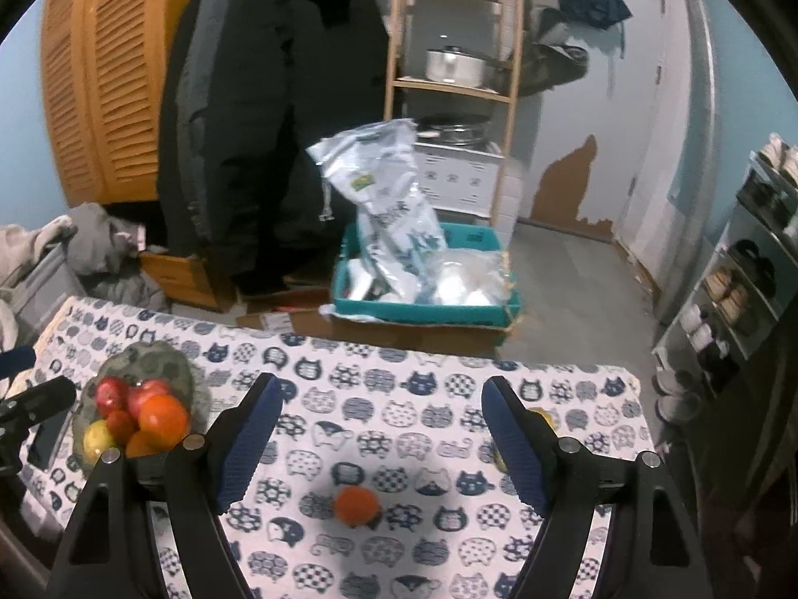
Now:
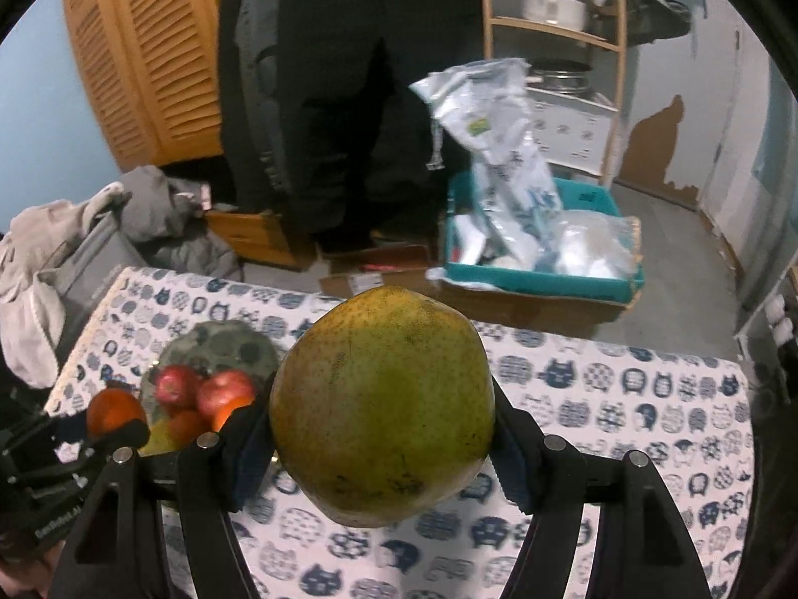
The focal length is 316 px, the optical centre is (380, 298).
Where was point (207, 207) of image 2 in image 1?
[141, 248]
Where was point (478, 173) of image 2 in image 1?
[363, 222]
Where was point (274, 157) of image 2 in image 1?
[199, 207]
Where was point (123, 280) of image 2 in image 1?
[67, 307]
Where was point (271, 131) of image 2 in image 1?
[197, 184]
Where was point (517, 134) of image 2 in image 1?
[403, 186]
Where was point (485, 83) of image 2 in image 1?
[375, 142]
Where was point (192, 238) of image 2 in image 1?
[127, 277]
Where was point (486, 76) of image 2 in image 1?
[375, 137]
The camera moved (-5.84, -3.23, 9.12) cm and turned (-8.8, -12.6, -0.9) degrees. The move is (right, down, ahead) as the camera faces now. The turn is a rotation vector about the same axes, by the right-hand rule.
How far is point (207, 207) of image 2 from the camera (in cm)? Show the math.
Match in image 1: (141, 248)
Lens distortion: too large to triangulate
Estimated depth ≈ 89.2 cm
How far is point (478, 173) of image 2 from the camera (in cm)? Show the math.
Match in image 1: (363, 222)
Lens distortion: too large to triangulate
Estimated depth ≈ 44.2 cm
